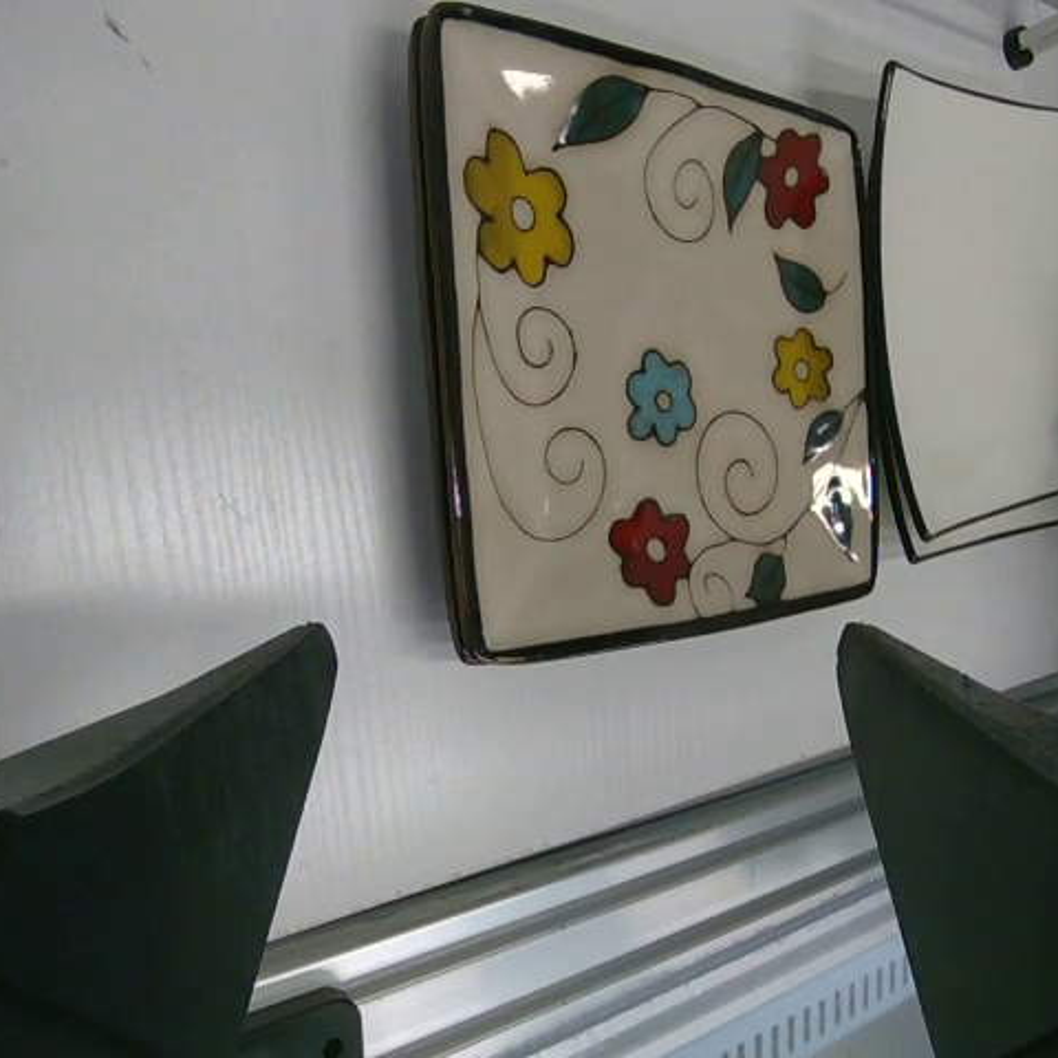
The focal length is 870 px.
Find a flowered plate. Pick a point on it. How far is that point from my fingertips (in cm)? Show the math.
Where the fingertips would meet: pixel (581, 642), depth ≈ 14.9 cm
Flowered plate: pixel (646, 276), depth ≈ 32.0 cm
Ahead = object depth - fingertip depth = 32.0 - 14.9 = 17.1 cm
Right of the fingertips ≈ 2.2 cm
Down from the fingertips ≈ -11.6 cm
Straight-line distance = √(ahead² + right² + down²) = √(17.1² + 2.2² + (-11.6)²) = 20.8 cm
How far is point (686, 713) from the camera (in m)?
0.366
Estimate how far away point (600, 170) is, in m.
0.306
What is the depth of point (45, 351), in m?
0.230
